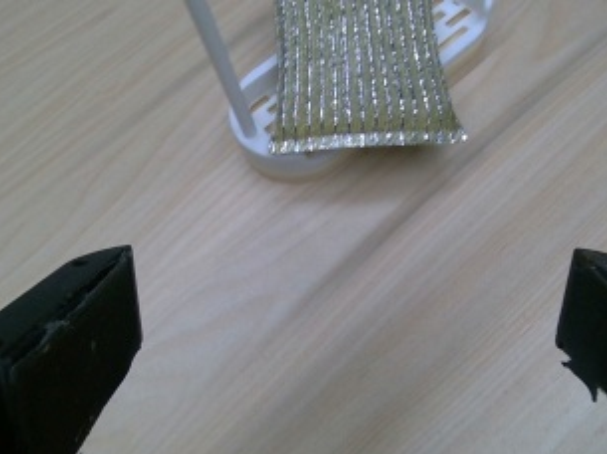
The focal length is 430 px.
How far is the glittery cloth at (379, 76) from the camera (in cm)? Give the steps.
Physical span: about 8.6 cm
Edges: (279, 76), (442, 76)
Span in the image = 442 - 279 = 163 px
Distance from the camera = focal length * physical span / span in the image = 430 * 8.6 / 163 = 22.7 cm
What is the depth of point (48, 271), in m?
0.24
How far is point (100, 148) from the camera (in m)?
0.27
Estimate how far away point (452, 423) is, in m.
0.19
